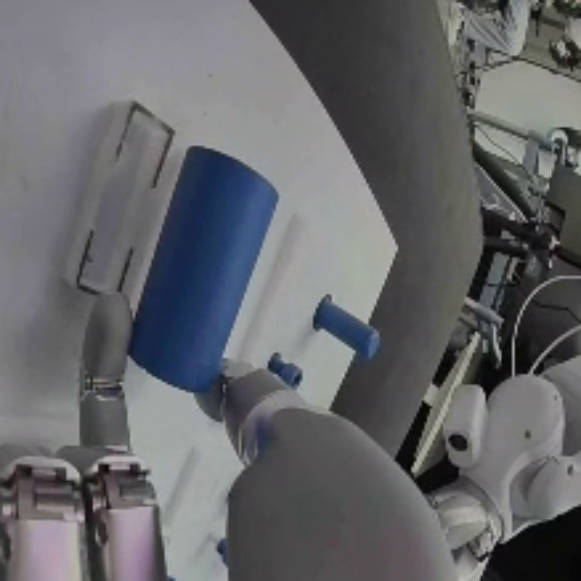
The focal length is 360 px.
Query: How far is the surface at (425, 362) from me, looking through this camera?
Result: Close to 62.1 cm.
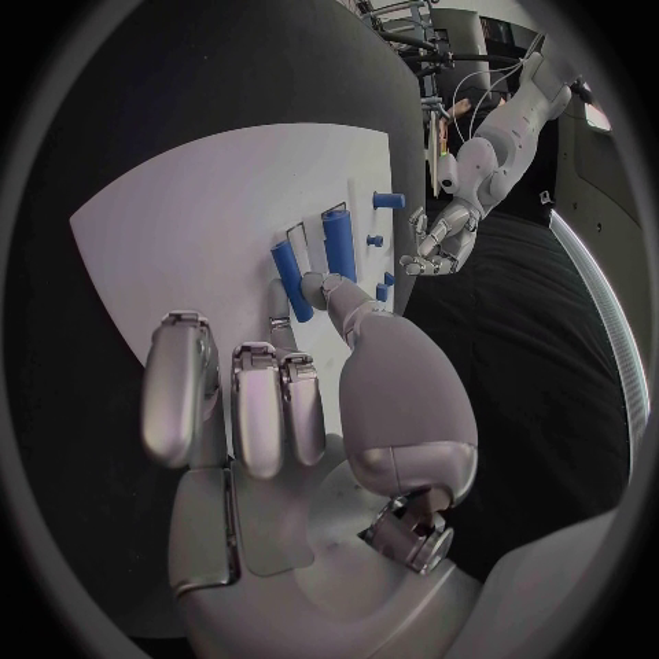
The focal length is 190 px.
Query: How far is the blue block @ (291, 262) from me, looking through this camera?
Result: Close to 12.2 cm.
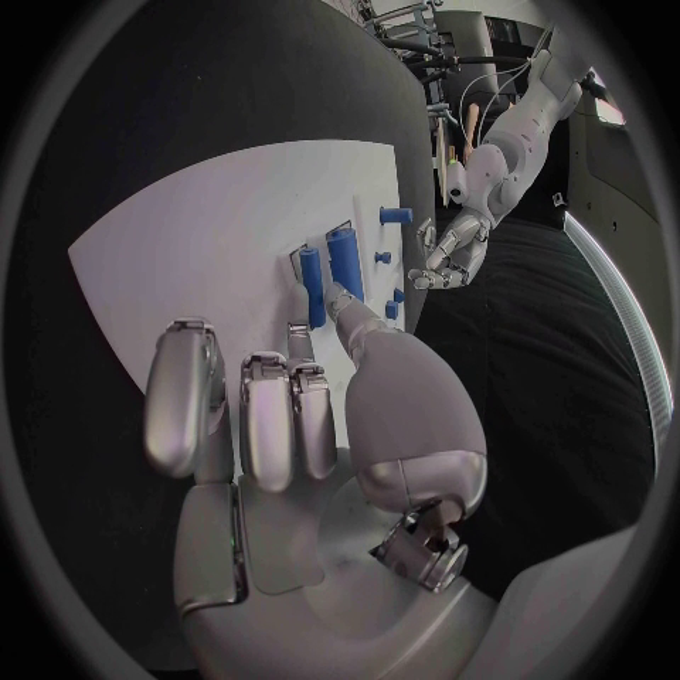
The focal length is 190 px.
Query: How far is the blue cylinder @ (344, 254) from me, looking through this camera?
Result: Close to 14.9 cm.
